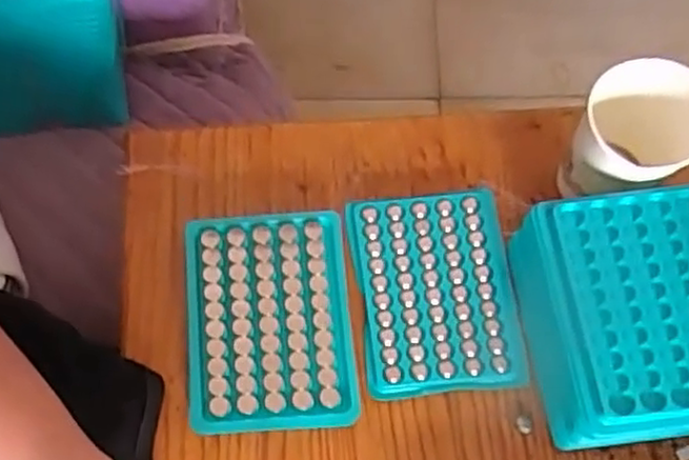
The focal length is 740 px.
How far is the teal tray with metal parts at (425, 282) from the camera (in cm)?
45.0
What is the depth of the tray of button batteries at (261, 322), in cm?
44.1
